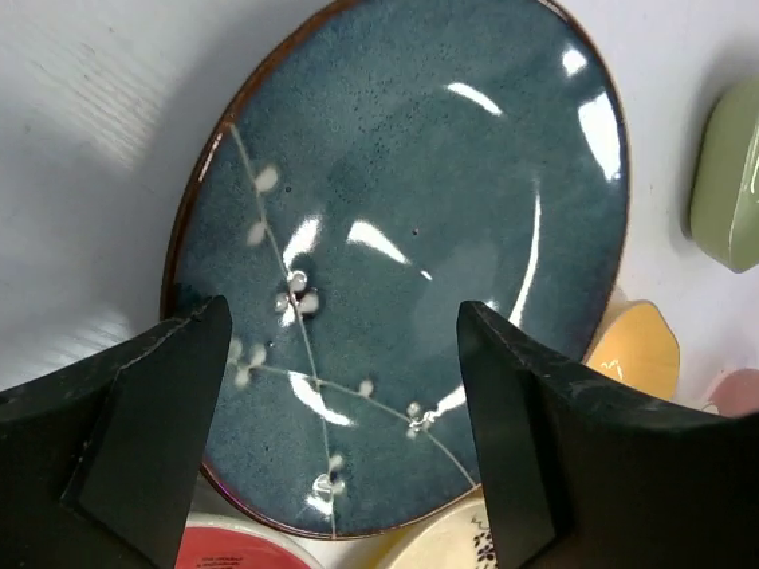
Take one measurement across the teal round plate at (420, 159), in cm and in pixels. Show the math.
Actual size ~ 20.5 cm
Edges: (206, 472), (575, 23)
Apparent size = sqrt((575 - 206)**2 + (472 - 23)**2) = 581 px
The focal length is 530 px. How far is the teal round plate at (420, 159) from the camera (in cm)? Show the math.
Distance = focal length * actual size / apparent size = 530 * 20.5 / 581 = 18.7 cm
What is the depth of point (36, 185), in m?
0.132
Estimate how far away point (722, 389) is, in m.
0.526
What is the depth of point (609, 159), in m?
0.243
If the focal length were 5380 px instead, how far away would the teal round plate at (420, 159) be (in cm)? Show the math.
Distance = focal length * actual size / apparent size = 5380 * 20.5 / 581 = 189.8 cm
